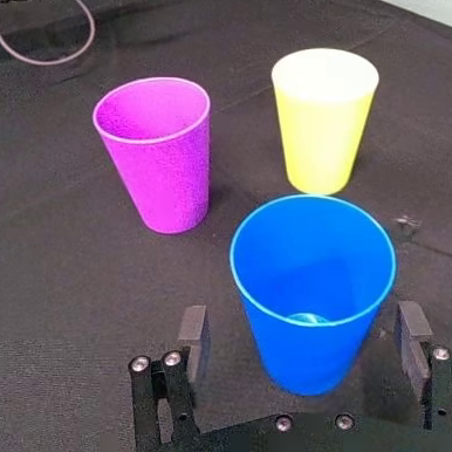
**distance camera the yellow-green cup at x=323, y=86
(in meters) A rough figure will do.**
around 0.28m

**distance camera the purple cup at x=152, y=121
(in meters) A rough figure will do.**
around 0.29m

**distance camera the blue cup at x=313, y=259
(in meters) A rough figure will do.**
around 0.22m

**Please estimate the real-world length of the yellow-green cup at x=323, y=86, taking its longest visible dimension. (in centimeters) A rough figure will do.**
around 9cm

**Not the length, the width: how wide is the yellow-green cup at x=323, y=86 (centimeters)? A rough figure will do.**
around 5cm

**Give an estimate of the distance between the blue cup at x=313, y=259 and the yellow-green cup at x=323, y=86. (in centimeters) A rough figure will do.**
around 11cm

